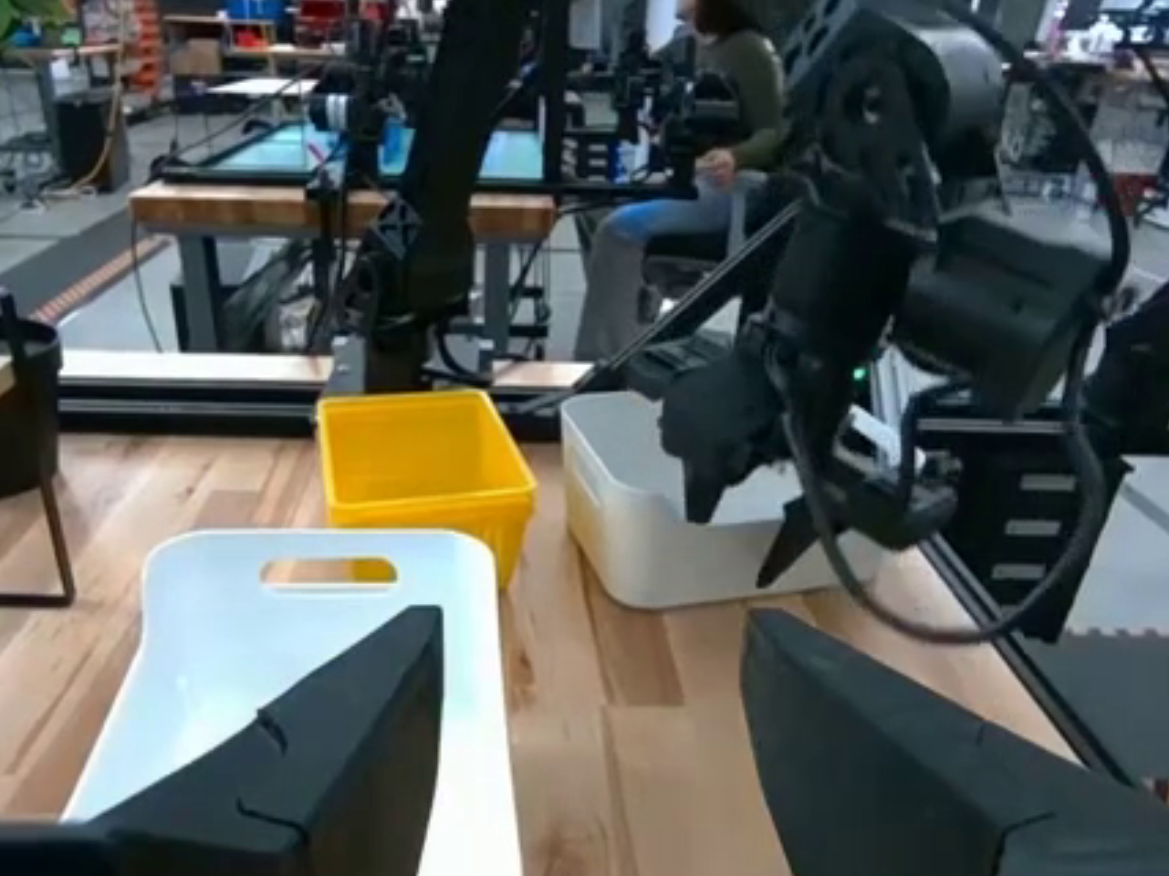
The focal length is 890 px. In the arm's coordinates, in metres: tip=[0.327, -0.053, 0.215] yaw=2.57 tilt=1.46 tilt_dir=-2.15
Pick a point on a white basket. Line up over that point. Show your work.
White basket: pixel (236, 630)
Going straight down, the gripper lands: below the picture
Offset right in the picture ≈ -0.141 m
Offset up in the picture ≈ 0.254 m
Picture right, in the arm's axes = (cos(yaw), sin(yaw)) = (cos(2.57), sin(2.57)) = (-0.841, 0.541)
Picture up, in the arm's axes = (-sin(yaw), cos(yaw)) = (-0.541, -0.841)
Move = offset right × picture right + offset up × picture up = -0.141 × (-0.841, 0.541) + 0.254 × (-0.541, -0.841) = (-0.019, -0.290) m
Target = tip + move = (0.327, -0.053) + (-0.019, -0.290) = (0.308, -0.343) m
Distance to move = √((-0.019)² + (-0.290)²) = 0.291 m
Lined up before moving (within 0.02 m)? 0.291 ≥ 0.02, so no
